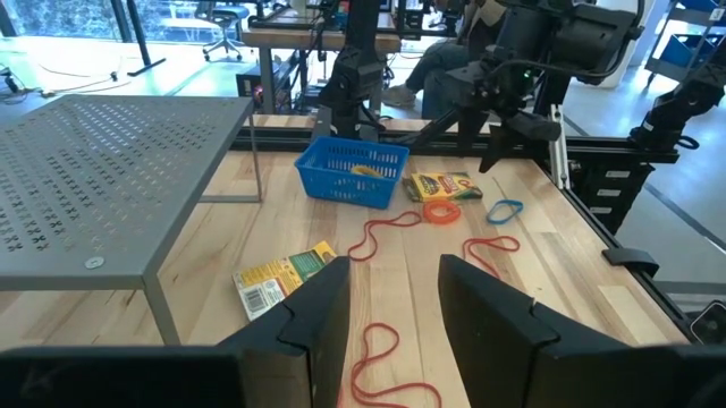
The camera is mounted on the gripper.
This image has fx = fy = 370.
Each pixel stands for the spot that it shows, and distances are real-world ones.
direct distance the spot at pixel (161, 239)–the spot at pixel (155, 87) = 3.8 meters
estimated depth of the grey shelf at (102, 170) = 0.3 meters
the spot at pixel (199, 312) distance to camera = 0.4 meters
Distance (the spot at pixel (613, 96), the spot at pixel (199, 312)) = 4.4 meters
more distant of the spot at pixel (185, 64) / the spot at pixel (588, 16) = the spot at pixel (185, 64)
